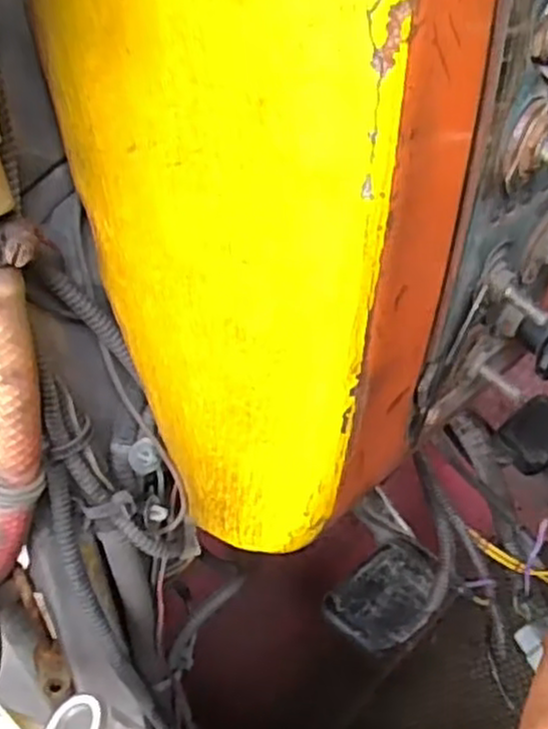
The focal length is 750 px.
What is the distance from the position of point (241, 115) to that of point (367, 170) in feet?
0.130

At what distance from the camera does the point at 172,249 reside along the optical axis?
0.246 metres

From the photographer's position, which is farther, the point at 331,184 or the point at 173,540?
the point at 173,540

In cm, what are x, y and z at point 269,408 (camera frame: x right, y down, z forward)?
(-0.1, 1.4, 24.8)

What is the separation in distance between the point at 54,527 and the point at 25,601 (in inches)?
1.60

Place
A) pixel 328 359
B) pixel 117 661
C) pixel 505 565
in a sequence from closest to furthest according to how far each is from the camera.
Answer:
pixel 328 359 → pixel 117 661 → pixel 505 565

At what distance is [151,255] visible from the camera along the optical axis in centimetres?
25.5

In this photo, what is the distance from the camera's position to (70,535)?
0.315 metres

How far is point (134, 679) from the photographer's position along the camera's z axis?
1.140ft

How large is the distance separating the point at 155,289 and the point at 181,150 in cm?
5.9

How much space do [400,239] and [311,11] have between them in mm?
58

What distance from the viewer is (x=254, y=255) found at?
21.9 cm

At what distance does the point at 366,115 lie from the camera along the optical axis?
0.171m

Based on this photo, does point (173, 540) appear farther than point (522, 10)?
Yes

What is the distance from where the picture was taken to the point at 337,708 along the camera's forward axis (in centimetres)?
65.3

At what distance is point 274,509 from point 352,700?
0.461m

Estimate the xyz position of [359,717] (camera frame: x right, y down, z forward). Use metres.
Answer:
(0.074, 0.307, 0.640)

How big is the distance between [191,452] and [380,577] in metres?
0.286

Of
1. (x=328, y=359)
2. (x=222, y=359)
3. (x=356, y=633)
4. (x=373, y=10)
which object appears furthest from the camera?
(x=356, y=633)

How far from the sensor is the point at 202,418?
282 millimetres

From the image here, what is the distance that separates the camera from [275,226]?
20.8 cm

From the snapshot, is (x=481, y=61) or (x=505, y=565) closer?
(x=481, y=61)

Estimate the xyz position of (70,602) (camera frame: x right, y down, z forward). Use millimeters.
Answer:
(-89, 105, 326)
